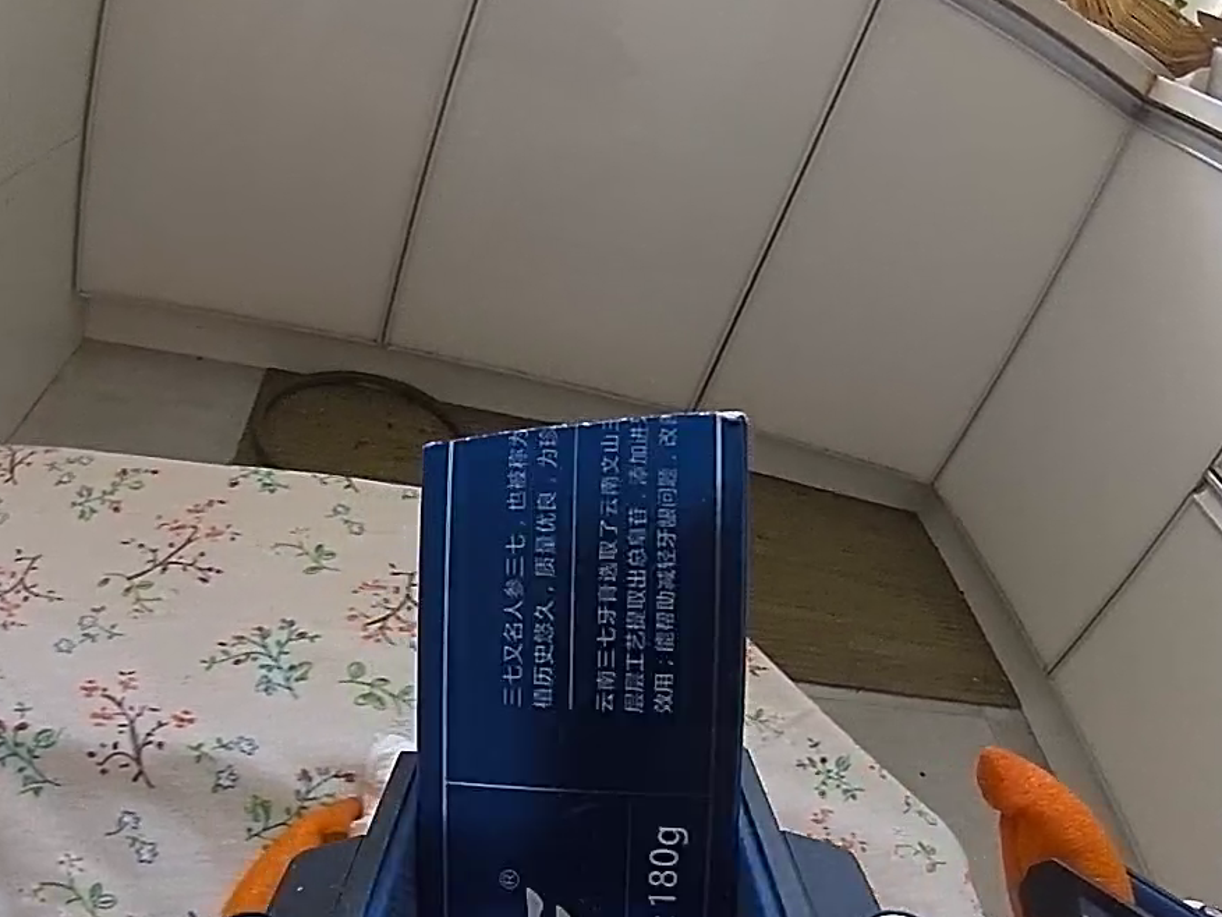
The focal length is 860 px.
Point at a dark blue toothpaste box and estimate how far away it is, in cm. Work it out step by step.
Pixel: (580, 772)
Opposite edges: (421, 802), (735, 812)
Apparent span = √((735 − 421)² + (812 − 802)²) = 314 px
True span ≈ 3.9 cm
Depth = focal length × true span ÷ apparent span = 860 × 3.9 ÷ 314 = 10.7 cm
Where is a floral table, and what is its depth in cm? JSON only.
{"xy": [22, 744], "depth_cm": 29.2}
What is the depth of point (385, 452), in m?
0.981
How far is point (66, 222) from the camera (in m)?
0.798
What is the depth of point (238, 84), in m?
0.758
